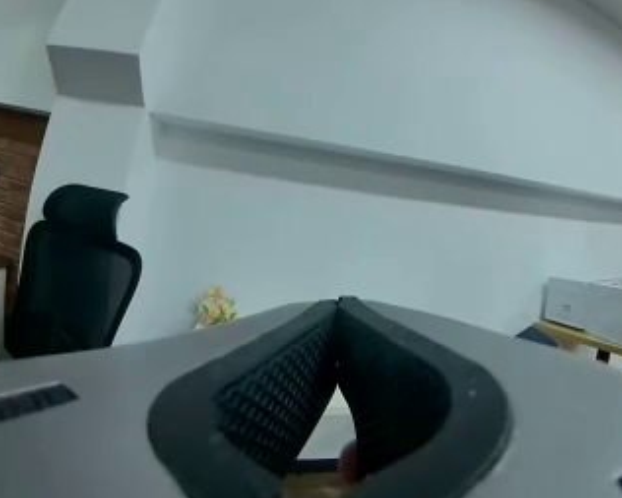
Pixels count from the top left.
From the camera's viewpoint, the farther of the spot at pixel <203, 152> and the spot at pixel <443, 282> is the spot at pixel <443, 282>.
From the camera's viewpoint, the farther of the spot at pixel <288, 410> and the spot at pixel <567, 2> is the spot at pixel <567, 2>.
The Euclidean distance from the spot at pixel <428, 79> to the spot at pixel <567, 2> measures 161.1 centimeters.
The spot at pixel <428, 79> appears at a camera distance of 107.0 centimeters.
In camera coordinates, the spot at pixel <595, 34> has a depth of 122.0 centimeters.
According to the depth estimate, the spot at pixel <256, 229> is 115.7 centimeters from the camera.
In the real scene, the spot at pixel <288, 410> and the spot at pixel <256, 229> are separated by 108.8 centimeters, point to point.
